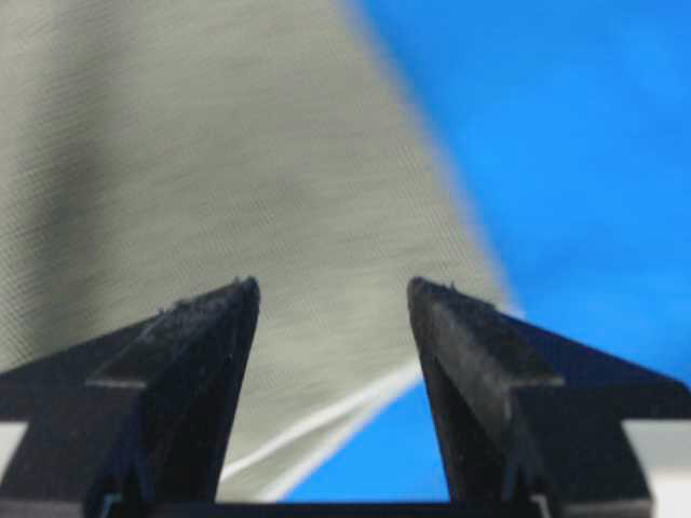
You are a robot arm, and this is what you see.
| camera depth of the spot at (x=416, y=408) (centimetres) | 26.0 |
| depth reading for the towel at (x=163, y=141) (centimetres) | 24.2 |
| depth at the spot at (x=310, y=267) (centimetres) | 25.1 |
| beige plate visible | NO |
